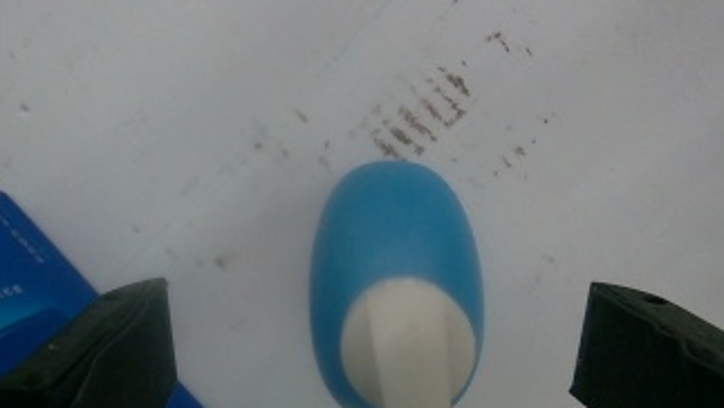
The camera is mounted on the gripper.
[request] Ignore everything else; how wide is the white cap seen at (409, 348)?
[reply] about 0.033 m
[request] Camera-to-white cap seen at (409, 348) range?
[reply] about 0.112 m
